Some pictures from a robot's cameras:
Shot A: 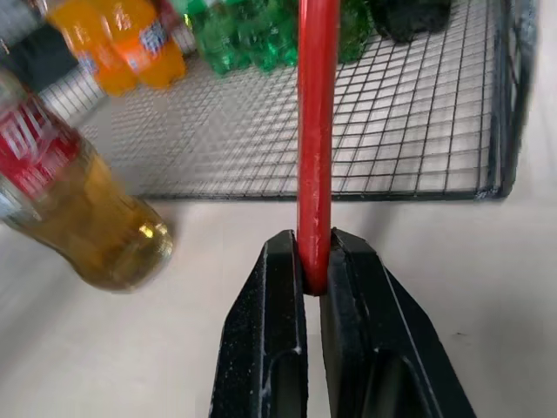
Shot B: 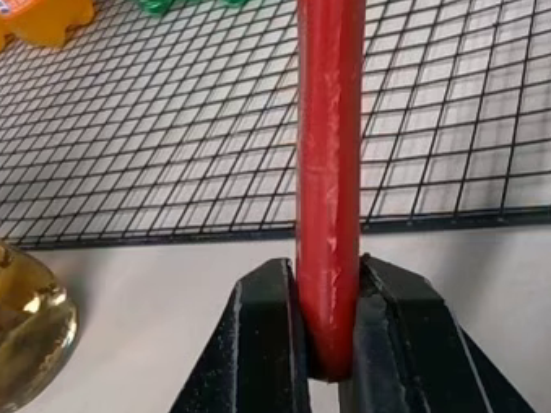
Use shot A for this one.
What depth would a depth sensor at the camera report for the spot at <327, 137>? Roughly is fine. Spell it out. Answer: Eight centimetres
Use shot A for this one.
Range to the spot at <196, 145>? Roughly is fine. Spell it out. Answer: Twenty-eight centimetres
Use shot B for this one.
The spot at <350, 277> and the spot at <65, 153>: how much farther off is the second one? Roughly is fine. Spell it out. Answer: Twenty-three centimetres
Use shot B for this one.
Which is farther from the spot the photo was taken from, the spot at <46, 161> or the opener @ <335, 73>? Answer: The spot at <46, 161>
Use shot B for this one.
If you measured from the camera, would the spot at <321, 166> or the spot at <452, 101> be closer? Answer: The spot at <321, 166>
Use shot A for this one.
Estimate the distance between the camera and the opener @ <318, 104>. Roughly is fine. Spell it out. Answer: Seven centimetres
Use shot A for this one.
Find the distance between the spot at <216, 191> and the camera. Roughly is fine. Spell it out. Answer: Twenty-three centimetres
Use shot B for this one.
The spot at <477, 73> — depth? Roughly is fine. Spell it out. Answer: Twenty-one centimetres
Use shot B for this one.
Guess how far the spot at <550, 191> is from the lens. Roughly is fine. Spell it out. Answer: Seventeen centimetres
